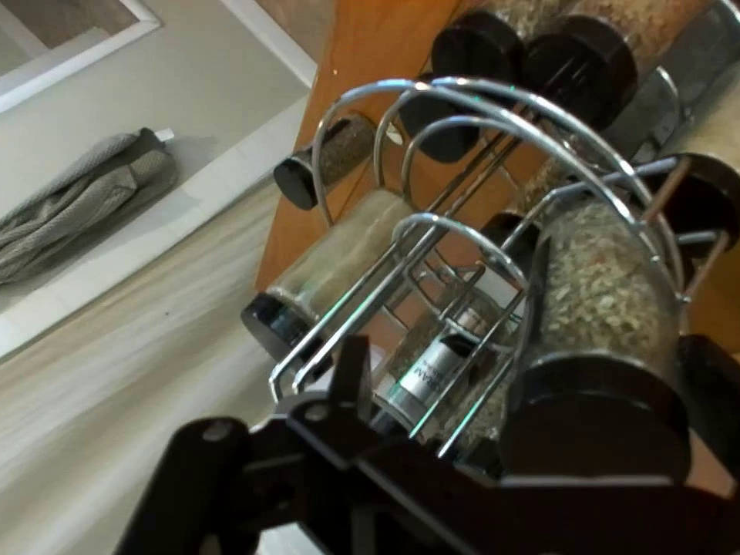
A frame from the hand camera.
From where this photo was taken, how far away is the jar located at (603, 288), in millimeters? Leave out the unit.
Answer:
163
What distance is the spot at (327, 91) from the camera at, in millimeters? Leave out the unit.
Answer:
528
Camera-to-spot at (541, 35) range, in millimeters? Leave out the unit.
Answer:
223
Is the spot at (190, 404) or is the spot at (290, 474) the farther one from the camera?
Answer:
spot at (190, 404)
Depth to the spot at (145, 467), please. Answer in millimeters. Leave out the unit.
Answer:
1518
